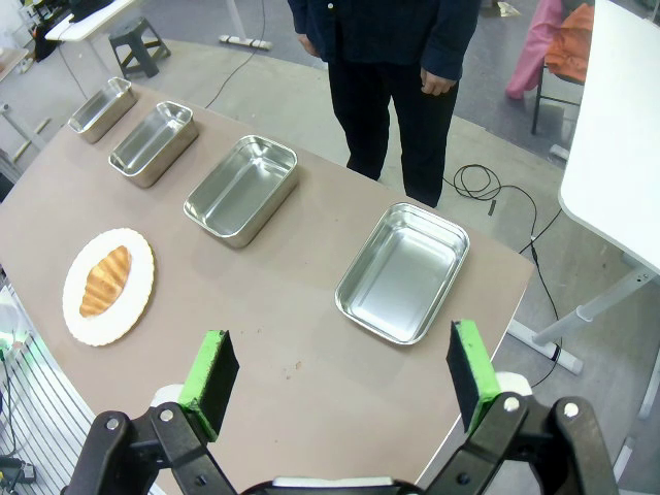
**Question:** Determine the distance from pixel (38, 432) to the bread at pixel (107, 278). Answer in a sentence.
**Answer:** The actual distance between pixel (38, 432) and the bread at pixel (107, 278) is close to 0.513 meters.

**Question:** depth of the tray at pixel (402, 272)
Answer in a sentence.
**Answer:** In camera coordinates, the tray at pixel (402, 272) has a depth of 0.532 meters.

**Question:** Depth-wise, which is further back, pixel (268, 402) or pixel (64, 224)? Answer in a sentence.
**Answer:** Between pixel (268, 402) and pixel (64, 224), the object deeper in the scene is pixel (64, 224).

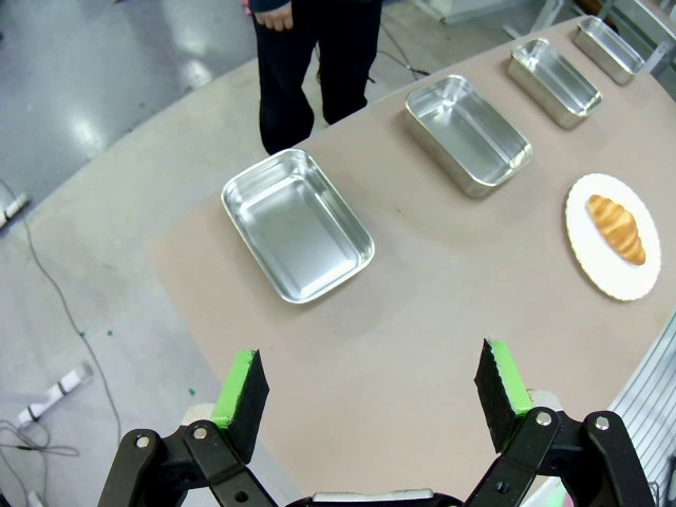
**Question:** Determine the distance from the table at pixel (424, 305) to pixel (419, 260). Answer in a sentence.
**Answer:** The actual distance between the table at pixel (424, 305) and pixel (419, 260) is close to 0.061 meters.

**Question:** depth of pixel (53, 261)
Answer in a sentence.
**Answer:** In camera coordinates, pixel (53, 261) has a depth of 1.390 meters.

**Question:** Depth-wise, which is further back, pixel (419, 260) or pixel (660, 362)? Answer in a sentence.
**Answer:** Between pixel (419, 260) and pixel (660, 362), the object deeper in the scene is pixel (660, 362).

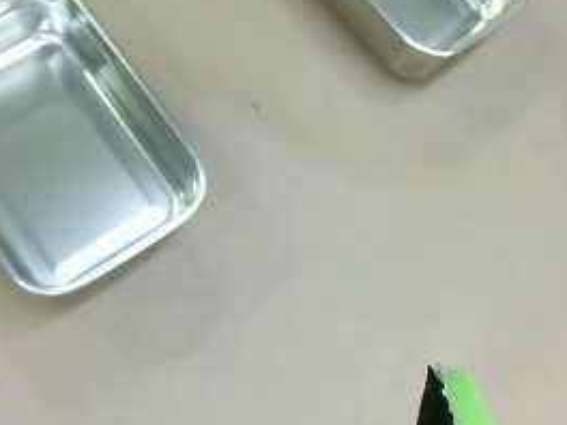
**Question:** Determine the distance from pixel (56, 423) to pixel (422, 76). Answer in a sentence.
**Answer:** The actual distance between pixel (56, 423) and pixel (422, 76) is close to 0.333 meters.

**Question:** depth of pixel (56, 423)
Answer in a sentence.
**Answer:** In camera coordinates, pixel (56, 423) has a depth of 0.428 meters.

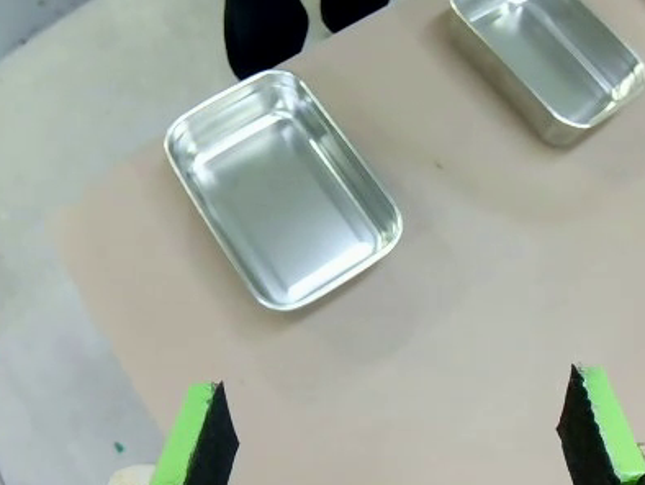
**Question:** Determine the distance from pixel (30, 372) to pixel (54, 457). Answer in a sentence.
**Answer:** The actual distance between pixel (30, 372) and pixel (54, 457) is close to 0.220 meters.

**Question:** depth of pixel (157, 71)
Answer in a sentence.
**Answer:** In camera coordinates, pixel (157, 71) has a depth of 1.602 meters.

